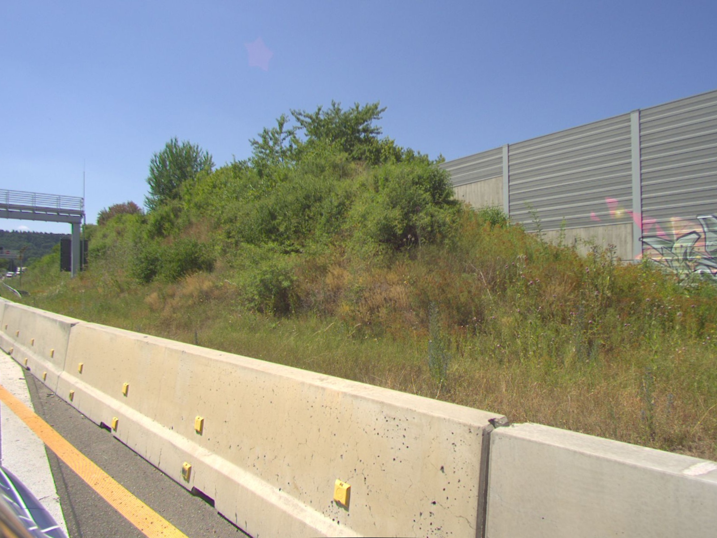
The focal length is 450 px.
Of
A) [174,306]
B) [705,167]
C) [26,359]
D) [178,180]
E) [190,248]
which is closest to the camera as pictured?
[26,359]

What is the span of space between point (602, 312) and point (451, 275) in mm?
2694

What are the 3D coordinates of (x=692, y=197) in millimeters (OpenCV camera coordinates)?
(8330, -1730, 10958)

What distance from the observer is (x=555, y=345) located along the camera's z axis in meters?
7.22

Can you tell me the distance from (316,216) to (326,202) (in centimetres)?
109

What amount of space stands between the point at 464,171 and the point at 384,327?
31.5 feet

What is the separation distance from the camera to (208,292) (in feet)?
45.5

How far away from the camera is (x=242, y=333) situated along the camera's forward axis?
9.69 metres

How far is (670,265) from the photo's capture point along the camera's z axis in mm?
10961

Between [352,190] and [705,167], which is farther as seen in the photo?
[352,190]

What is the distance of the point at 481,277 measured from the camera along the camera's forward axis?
9497 millimetres

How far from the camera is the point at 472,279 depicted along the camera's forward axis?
29.4ft

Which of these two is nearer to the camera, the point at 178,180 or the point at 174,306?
the point at 174,306

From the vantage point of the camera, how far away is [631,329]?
7.31 meters

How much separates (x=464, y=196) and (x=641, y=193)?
586cm

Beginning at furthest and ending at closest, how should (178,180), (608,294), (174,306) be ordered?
(178,180) > (174,306) > (608,294)

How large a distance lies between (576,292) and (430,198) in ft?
14.7

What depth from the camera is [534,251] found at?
33.0ft

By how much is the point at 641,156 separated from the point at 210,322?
40.8 feet

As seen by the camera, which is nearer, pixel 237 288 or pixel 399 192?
pixel 399 192

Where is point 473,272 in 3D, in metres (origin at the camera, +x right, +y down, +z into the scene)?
(2.52, 0.08, 9.72)

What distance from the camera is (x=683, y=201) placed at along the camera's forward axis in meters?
11.1

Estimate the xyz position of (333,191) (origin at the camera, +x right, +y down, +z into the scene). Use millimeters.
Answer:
(-819, -2479, 14682)
